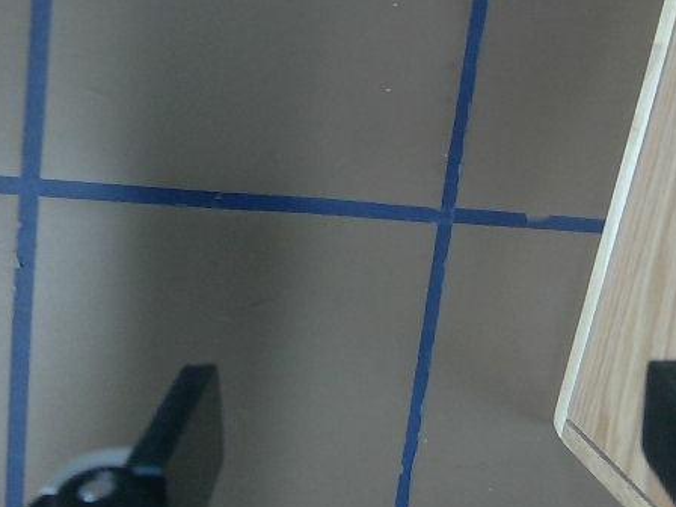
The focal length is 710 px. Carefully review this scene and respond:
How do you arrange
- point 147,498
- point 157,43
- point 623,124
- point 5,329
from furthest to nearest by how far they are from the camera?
point 623,124, point 5,329, point 157,43, point 147,498

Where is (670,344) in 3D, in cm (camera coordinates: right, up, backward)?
(18.2, -5.0, -37.9)

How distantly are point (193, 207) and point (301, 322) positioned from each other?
9.6 centimetres

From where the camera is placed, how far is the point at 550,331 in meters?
0.47

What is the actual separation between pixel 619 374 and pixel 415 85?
21.3 cm

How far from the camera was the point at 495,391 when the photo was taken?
0.48m

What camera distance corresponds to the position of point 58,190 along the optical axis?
39.5cm

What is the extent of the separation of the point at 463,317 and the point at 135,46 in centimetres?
25.6

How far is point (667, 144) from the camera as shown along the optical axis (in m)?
0.40

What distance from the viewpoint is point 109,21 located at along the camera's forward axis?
1.235 feet

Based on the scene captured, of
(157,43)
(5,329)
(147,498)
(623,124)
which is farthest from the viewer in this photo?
(623,124)

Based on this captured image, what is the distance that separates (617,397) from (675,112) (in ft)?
0.57

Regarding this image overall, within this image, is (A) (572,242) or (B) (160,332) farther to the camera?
(A) (572,242)

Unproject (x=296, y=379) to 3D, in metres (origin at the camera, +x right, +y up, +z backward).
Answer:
(-0.026, -0.078, -0.448)

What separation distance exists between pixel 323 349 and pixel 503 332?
0.393 feet

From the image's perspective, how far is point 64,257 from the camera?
40.5 centimetres

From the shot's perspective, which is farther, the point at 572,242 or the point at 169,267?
the point at 572,242

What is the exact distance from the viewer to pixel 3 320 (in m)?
0.41

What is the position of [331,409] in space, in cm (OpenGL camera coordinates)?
(-0.4, -9.9, -45.8)

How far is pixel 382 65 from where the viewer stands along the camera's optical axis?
406 mm

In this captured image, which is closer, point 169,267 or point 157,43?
point 157,43

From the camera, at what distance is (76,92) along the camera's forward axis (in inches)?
15.08

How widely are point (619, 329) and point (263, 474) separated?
24.1 cm
